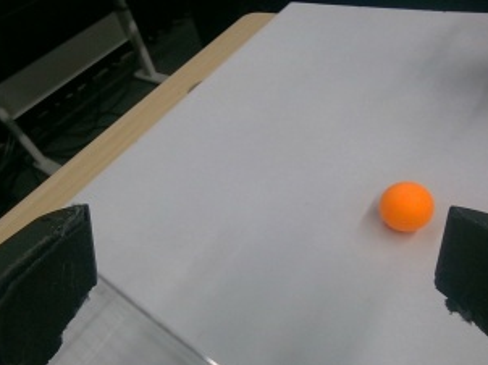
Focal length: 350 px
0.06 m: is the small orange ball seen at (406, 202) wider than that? no
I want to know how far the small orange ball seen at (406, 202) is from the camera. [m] 0.268
